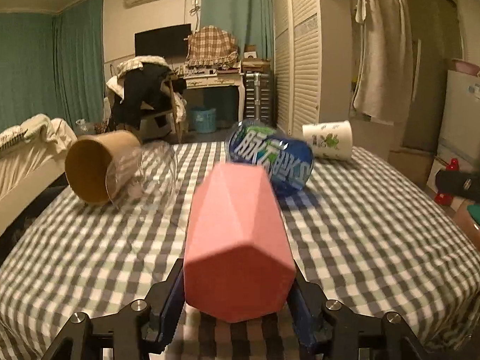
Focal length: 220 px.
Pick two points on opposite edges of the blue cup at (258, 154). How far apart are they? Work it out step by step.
Actual span ≈ 11.3 cm
Opposite edges: (228, 141), (310, 177)
Span in pixels = sqrt((310 - 228)^2 + (177 - 141)^2) = 90 px
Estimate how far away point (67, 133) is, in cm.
108.0
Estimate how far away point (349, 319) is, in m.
0.065
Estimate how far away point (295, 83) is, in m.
1.619
